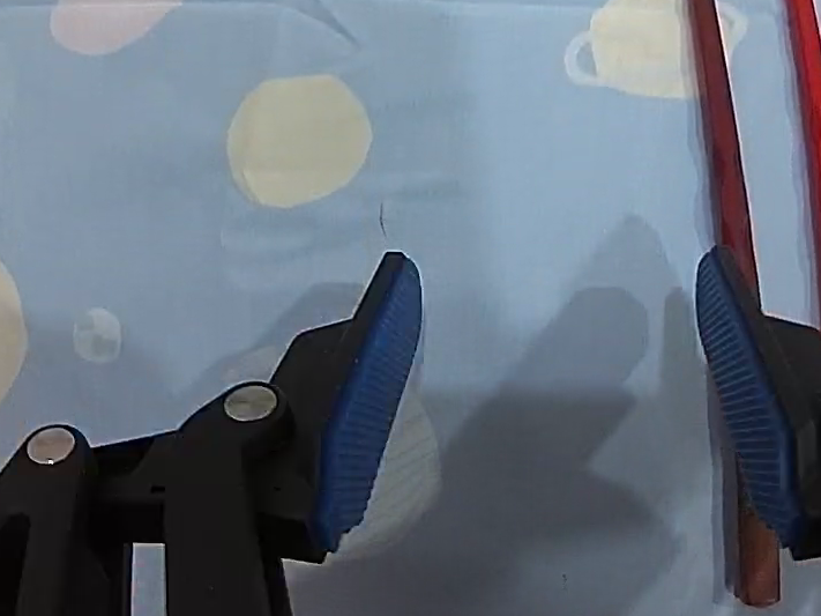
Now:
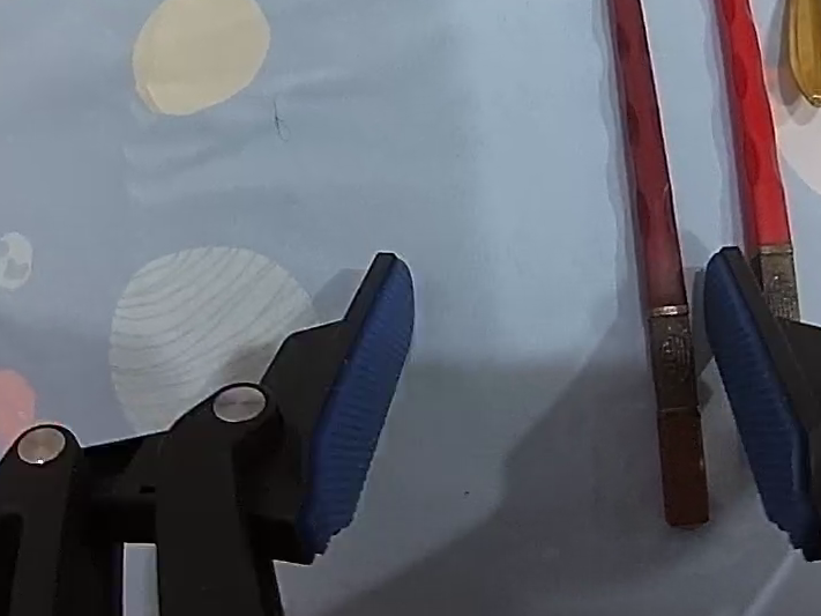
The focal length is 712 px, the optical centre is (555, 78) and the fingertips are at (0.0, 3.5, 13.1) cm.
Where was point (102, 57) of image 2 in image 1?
[190, 135]
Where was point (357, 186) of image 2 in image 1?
[464, 291]
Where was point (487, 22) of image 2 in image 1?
[590, 134]
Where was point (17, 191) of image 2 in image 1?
[100, 263]
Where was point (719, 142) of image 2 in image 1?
[805, 262]
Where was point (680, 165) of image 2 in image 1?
[769, 283]
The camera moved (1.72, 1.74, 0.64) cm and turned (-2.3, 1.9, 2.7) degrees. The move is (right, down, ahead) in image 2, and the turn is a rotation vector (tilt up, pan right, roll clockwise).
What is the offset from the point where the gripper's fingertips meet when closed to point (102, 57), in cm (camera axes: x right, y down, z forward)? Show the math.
Same point in image 1: (190, 135)
Lens distortion: too large to triangulate
Estimated depth ≈ 14.8 cm
Right of the camera ≈ -11.1 cm
Down from the camera ≈ -0.5 cm
Offset = (right, down, depth) - fingertips = (-11.1, -0.5, 14.8) - (0.0, 3.5, 13.1) = (-11.1, -4.0, 1.7) cm
If I closed now, would that point be between the fingertips? no
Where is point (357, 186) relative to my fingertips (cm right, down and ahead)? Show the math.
Same point in image 1: (464, 291)
Lens distortion: small
With the camera's turn undone = (464, 291) rotated by (2.3, -1.9, -2.7) degrees = (450, 266)
Parallax in x = 450 - 357 = 93 px
Pixels from centre = 450 - 555 = -105 px
Depth = (focal length * move right - pixels from centre * move ahead) / parallax = (712 * 1.72 - (-105) * 0.64) / 93 = (1224.64 - (-67.2)) / 93 = 1291.84 / 93 = 13.9 cm
Right of the camera ≈ -4.0 cm
Down from the camera ≈ 2.2 cm
Offset = (right, down, depth) - fingertips = (-4.0, 2.2, 13.9) - (0.0, 3.5, 13.1) = (-4.0, -1.3, 0.8) cm
If I closed now, would that point be between the fingertips? maybe
